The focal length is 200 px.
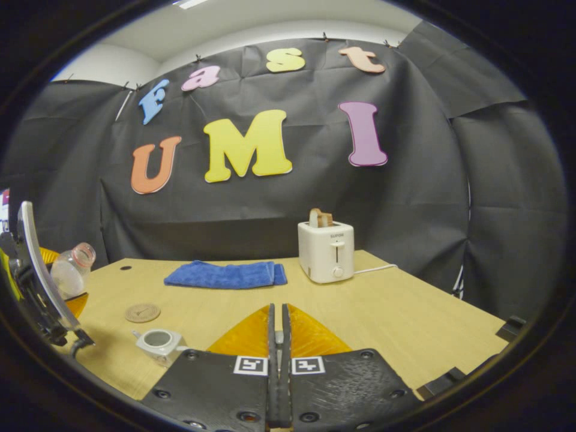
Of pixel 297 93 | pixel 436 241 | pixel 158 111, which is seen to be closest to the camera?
pixel 436 241

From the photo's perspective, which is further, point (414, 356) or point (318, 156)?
point (318, 156)

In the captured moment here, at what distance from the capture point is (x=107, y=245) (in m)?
0.84

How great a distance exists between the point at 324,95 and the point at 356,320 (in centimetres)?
91.9

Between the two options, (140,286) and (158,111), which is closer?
(140,286)

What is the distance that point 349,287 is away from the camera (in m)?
0.47

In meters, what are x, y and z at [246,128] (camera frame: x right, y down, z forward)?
(-0.169, -0.430, 0.760)

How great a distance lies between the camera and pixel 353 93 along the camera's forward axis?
26.26 inches

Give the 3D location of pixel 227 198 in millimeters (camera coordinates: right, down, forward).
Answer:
(-246, -87, 778)

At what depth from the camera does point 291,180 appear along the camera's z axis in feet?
2.43

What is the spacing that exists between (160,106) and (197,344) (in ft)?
4.36

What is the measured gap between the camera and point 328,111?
2.302 feet

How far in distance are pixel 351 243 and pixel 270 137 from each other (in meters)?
0.56

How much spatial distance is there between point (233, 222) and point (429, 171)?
83.6 centimetres

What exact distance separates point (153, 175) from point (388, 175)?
3.523 ft

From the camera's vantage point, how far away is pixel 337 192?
728mm

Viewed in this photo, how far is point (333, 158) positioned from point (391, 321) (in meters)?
0.63

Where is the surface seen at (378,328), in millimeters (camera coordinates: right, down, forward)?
(165, 215, 264)

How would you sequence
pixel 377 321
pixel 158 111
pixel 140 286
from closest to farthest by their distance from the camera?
1. pixel 377 321
2. pixel 140 286
3. pixel 158 111

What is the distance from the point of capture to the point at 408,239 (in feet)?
2.27

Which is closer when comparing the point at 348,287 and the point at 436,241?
the point at 348,287

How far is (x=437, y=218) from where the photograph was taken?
63.8 cm

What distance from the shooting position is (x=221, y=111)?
2.550 feet
